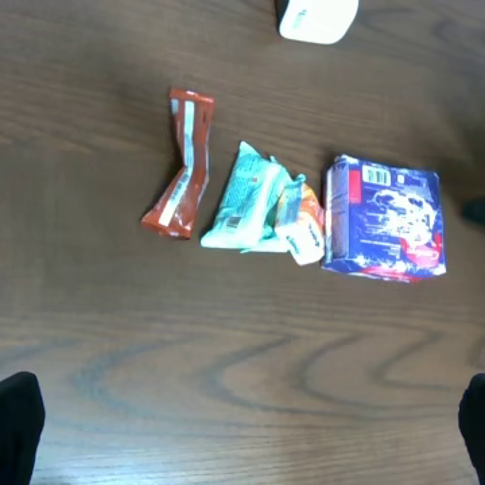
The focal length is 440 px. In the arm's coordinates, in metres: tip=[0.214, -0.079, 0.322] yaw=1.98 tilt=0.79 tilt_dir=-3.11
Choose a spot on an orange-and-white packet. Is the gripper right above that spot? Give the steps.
Orange-and-white packet: at (299, 210)
Where the gripper would land: (122, 372)
Offset right in the picture ~ 0.150 m
Offset up in the picture ~ 0.153 m
Picture right, in the arm's axes = (cos(yaw), sin(yaw)) = (cos(1.98), sin(1.98)) = (-0.398, 0.917)
Picture up, in the arm's axes = (-sin(yaw), cos(yaw)) = (-0.917, -0.398)
Move = offset right * picture right + offset up * picture up = 0.150 * (-0.398, 0.917) + 0.153 * (-0.917, -0.398) = (-0.200, 0.077) m
Target = tip + move = (0.214, -0.079) + (-0.200, 0.077) = (0.014, -0.002) m
Length of the move = sqrt((-0.200)**2 + 0.077**2) = 0.214 m
Lined up (within 0.02 m)? 0.214 >= 0.02, so no
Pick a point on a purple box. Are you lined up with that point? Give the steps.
Purple box: at (384, 208)
Where the gripper would land: (122, 372)
Offset right in the picture ~ 0.246 m
Offset up in the picture ~ 0.166 m
Picture right, in the arm's axes = (cos(yaw), sin(yaw)) = (cos(1.98), sin(1.98)) = (-0.398, 0.917)
Picture up, in the arm's axes = (-sin(yaw), cos(yaw)) = (-0.917, -0.398)
Move = offset right * picture right + offset up * picture up = 0.246 * (-0.398, 0.917) + 0.166 * (-0.917, -0.398) = (-0.250, 0.160) m
Target = tip + move = (0.214, -0.079) + (-0.250, 0.160) = (-0.036, 0.081) m
Length of the move = sqrt((-0.250)**2 + 0.160**2) = 0.297 m
Lined up (within 0.02 m)? 0.297 >= 0.02, so no
